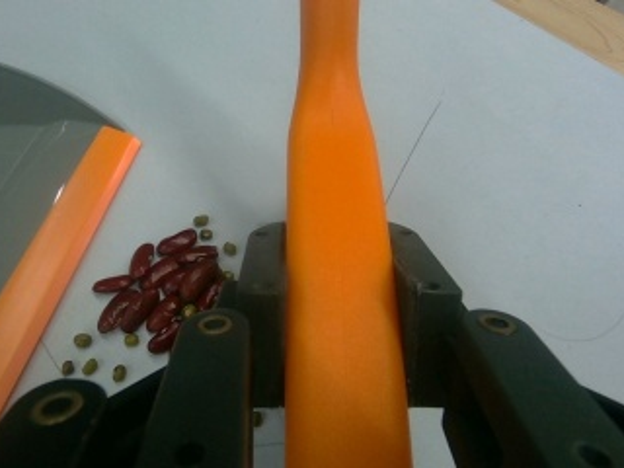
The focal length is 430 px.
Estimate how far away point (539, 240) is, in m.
0.175
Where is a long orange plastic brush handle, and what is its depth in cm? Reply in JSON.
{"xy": [346, 404], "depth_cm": 7.3}
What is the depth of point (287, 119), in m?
0.199
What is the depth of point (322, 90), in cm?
12.1
